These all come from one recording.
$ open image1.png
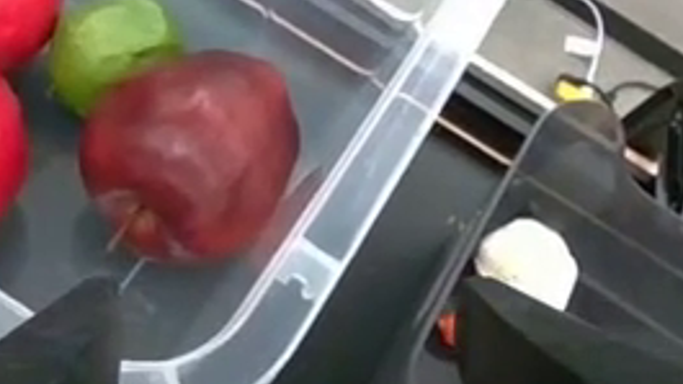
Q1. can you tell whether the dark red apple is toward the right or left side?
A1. left

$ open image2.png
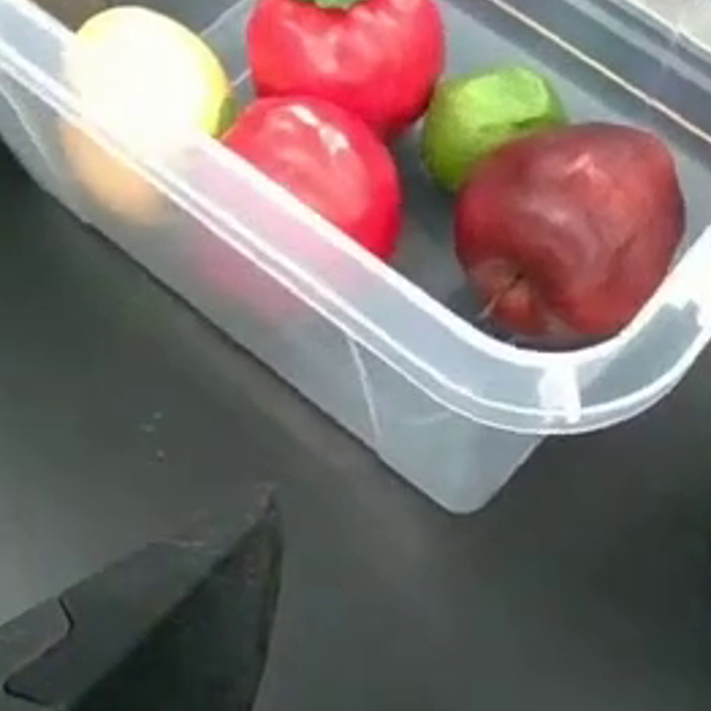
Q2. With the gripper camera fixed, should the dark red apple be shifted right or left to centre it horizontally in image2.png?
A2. left

